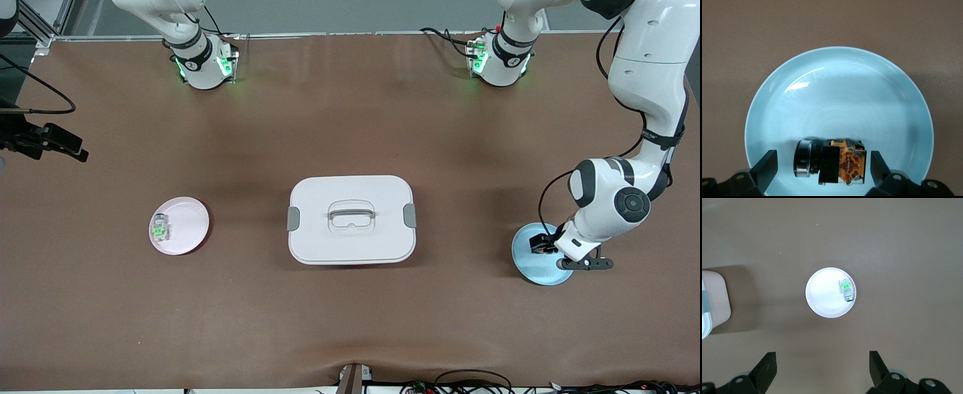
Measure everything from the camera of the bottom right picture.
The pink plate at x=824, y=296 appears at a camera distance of 59 centimeters.
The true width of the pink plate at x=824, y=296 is 18 centimeters.
